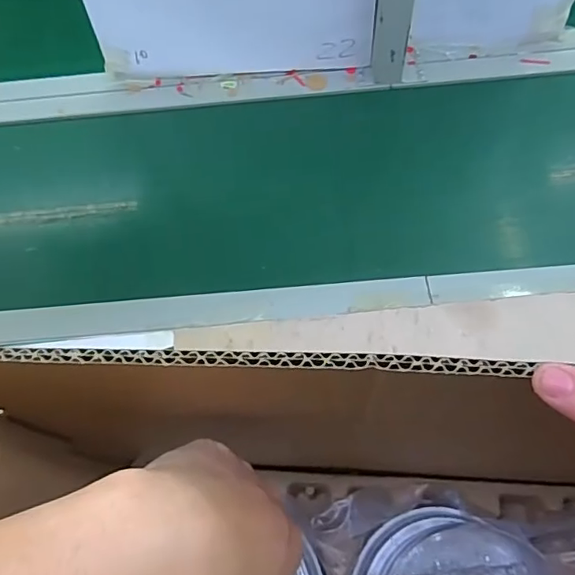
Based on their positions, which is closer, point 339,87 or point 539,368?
point 539,368

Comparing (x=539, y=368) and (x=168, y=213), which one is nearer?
(x=539, y=368)

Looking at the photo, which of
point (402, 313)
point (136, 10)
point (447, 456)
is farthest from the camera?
point (136, 10)

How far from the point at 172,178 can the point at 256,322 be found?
0.316m

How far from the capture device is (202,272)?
0.850 m

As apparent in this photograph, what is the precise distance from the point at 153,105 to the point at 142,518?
0.681 m

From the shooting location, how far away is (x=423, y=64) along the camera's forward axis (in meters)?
0.754

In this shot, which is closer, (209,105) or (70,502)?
(70,502)

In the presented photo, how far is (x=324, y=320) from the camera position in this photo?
591mm

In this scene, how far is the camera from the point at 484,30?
2.370ft

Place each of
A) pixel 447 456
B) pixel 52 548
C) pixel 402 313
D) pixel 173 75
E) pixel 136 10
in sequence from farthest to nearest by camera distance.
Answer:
pixel 173 75 > pixel 136 10 > pixel 402 313 > pixel 447 456 > pixel 52 548

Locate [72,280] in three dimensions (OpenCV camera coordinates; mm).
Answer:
(-304, -14, 760)

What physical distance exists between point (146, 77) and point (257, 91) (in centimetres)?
16.6

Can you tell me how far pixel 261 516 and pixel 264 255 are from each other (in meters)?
0.653

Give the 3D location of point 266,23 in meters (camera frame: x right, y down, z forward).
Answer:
(-0.028, -0.371, 0.716)

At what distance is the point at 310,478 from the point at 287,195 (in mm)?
479

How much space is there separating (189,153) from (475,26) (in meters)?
0.445

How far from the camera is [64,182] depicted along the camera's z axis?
0.744 meters

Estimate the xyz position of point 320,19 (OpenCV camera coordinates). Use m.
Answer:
(0.045, -0.368, 0.697)

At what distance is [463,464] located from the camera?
458 mm

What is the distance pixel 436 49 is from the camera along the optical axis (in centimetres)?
75.9

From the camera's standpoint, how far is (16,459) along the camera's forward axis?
320 mm

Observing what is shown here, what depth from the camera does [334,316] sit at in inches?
23.35
